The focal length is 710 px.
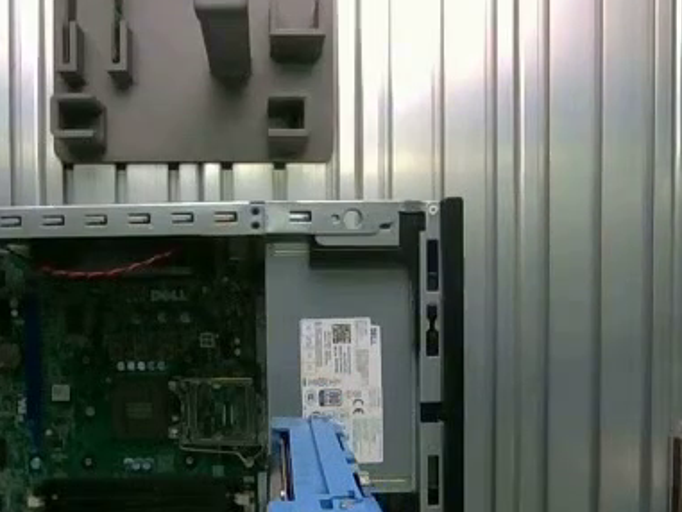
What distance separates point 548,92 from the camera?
0.560 meters

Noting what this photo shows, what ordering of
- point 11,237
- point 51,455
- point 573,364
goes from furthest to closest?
point 573,364 > point 51,455 > point 11,237

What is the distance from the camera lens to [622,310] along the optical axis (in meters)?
0.554

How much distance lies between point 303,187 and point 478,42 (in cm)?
17.0

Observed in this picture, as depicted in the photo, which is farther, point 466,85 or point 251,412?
point 466,85

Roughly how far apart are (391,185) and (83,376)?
26.7 cm

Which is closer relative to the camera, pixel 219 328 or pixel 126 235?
pixel 126 235

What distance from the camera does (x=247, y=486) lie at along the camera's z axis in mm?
493

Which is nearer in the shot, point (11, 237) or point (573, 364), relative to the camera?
point (11, 237)

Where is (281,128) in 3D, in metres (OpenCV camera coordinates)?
(-0.043, -0.090, 0.512)

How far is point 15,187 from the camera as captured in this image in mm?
514

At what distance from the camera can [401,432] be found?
37.3 centimetres

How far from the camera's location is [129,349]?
0.495 m

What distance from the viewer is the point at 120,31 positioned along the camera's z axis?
0.500 meters

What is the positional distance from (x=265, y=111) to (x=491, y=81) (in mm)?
170

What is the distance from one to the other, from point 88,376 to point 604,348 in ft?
1.262

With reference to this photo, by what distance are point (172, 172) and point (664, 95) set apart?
0.374 metres

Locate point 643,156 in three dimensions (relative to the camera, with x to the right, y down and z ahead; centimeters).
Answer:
(22.5, -7.3, 56.4)

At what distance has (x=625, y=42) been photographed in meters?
0.568

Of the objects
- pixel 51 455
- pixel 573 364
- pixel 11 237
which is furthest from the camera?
pixel 573 364

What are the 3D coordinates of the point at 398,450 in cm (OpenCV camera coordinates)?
(3.0, 10.3, 37.2)

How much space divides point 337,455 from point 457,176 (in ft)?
1.252

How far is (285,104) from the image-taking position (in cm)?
50.1
